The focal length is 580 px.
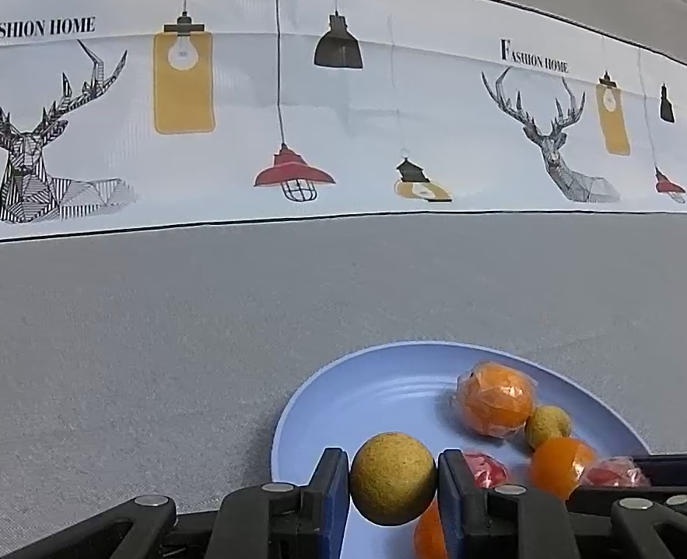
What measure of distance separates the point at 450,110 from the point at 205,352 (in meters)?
0.458

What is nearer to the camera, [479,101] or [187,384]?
[187,384]

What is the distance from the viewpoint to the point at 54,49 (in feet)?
1.589

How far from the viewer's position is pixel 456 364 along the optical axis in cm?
33.2

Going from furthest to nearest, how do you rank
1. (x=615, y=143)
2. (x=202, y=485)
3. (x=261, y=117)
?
(x=615, y=143)
(x=261, y=117)
(x=202, y=485)

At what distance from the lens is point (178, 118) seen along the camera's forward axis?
53.3 centimetres

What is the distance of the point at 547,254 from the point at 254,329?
310 millimetres

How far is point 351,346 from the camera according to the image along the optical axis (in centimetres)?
36.3

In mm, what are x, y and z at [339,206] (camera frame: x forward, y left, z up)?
(543, 4, 68)

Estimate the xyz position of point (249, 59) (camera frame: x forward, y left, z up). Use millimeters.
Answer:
(563, 100, 227)

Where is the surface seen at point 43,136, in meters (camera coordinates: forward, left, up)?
(0.479, 0.281, 0.136)

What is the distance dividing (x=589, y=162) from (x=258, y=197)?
19.21 inches

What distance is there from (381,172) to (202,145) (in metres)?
0.188

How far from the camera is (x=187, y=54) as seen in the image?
21.24 inches

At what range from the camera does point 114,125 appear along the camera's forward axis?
507mm

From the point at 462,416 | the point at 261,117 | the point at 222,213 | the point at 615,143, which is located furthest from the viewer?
the point at 615,143

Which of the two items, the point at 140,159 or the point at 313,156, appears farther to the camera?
the point at 313,156

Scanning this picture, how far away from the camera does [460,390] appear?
1.010 ft

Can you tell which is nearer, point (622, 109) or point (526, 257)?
point (526, 257)

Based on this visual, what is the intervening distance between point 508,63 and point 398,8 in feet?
0.569

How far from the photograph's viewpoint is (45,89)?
48.5cm

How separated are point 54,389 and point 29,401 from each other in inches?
0.64

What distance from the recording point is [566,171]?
2.368ft
